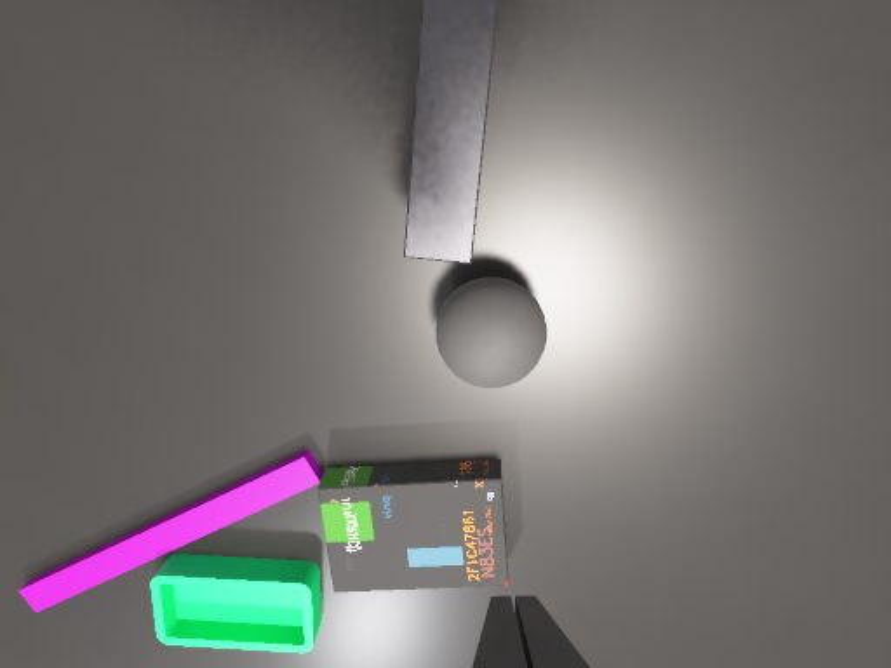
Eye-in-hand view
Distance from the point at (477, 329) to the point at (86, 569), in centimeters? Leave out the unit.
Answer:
30.3
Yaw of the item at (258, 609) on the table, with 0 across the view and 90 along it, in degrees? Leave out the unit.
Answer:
1
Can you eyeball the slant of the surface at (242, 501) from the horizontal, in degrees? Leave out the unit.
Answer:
0
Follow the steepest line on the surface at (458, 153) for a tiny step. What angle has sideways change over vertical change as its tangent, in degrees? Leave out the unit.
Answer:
90
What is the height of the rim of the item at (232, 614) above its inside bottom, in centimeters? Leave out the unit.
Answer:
1.6
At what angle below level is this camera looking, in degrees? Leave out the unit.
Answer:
73
